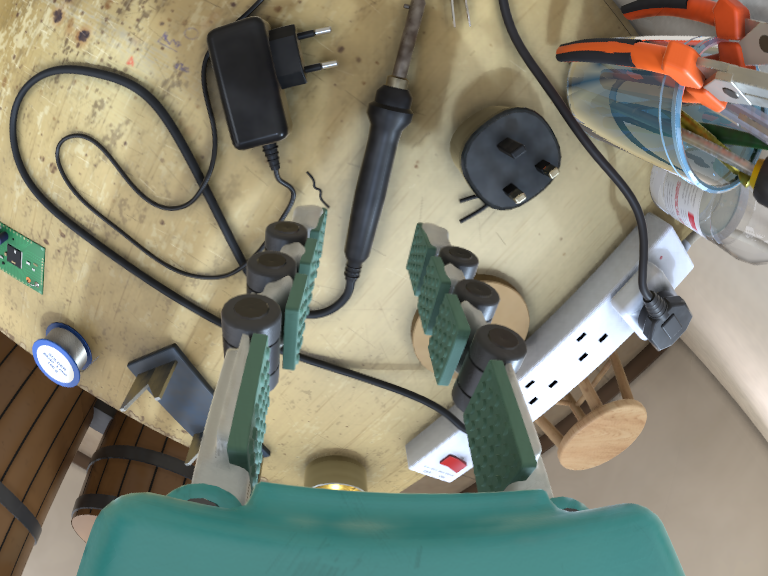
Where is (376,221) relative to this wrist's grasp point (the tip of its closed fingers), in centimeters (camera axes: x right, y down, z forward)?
(0.1, -2.8, 7.9)

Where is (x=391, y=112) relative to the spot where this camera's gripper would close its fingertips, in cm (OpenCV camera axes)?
(0.9, -7.9, 3.9)

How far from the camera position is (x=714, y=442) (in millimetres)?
955

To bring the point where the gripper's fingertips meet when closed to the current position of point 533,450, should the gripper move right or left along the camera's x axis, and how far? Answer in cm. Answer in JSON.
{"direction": "right", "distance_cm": 3.6}

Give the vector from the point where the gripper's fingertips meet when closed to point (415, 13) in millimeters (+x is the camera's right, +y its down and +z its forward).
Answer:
(22, -128, 17)

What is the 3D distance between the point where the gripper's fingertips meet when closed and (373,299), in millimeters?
126

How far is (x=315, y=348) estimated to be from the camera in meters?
0.292

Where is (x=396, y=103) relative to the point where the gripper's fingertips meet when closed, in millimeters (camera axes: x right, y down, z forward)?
(12, -84, 39)

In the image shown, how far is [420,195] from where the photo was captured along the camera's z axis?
23.8 cm

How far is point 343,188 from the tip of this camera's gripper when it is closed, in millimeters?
98

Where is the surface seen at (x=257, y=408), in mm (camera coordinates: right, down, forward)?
(-24, 23, 70)

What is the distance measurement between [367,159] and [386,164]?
0.035 feet

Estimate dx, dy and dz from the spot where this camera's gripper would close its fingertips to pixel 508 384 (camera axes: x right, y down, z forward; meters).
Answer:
(0.034, 0.033, -0.062)

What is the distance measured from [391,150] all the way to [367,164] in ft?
0.050

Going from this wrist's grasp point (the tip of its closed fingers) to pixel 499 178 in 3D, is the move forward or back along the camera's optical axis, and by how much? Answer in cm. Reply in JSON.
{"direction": "forward", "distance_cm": 4.5}

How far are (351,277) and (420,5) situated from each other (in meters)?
0.166

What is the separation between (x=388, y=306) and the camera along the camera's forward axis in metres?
0.278

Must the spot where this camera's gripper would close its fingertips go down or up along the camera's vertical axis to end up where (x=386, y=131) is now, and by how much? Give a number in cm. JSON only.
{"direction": "up", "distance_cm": 7.2}

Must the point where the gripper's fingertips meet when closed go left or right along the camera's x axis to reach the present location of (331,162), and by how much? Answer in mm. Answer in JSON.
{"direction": "left", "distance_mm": 25}

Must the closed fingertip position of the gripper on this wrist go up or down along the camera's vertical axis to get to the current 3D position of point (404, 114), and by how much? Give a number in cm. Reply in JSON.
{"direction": "up", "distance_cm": 7.9}
